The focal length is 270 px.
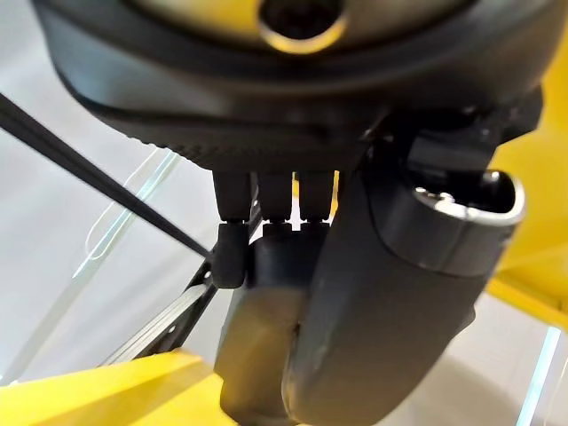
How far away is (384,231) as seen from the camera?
2.36 inches

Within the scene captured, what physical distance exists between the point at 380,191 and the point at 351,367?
0.180 ft

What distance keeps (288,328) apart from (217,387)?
9.2 centimetres

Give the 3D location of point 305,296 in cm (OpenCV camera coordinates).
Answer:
(0.3, 2.6, 9.4)

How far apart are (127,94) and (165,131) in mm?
10

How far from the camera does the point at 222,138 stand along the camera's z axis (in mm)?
63

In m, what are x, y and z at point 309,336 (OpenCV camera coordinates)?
(0.004, 0.036, 0.085)

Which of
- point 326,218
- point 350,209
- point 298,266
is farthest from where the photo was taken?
point 326,218

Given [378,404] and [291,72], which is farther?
[378,404]

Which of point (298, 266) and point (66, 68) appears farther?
point (298, 266)

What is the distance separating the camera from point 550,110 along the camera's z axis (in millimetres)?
195

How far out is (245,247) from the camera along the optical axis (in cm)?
12.3

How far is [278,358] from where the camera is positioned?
0.11 m

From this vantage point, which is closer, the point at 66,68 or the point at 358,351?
the point at 66,68

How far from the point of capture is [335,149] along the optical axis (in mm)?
67

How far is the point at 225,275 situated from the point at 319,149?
0.07 meters

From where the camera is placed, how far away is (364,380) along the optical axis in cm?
8.4

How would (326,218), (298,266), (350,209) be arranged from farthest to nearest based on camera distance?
(326,218), (298,266), (350,209)

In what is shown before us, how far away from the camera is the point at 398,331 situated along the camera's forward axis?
72mm

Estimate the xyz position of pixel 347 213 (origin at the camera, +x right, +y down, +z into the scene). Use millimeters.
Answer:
(13, -3, 69)

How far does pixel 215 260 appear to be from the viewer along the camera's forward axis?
0.397 feet

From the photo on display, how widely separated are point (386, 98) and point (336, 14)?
0.052ft
